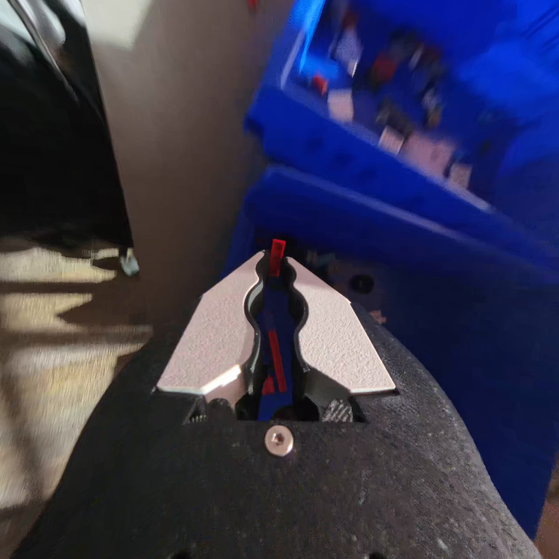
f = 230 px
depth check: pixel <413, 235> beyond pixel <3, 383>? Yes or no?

No

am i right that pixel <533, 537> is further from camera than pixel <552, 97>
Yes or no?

No

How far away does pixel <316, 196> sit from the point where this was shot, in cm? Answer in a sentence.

The depth of pixel <316, 196> is 15.0 centimetres.

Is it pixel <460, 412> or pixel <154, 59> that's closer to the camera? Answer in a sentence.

Of pixel <460, 412> and pixel <154, 59>, the shallower in depth is pixel <154, 59>.

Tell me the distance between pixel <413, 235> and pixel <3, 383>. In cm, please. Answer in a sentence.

The actual distance between pixel <413, 235> and pixel <3, 383> is close to 143.5 centimetres.

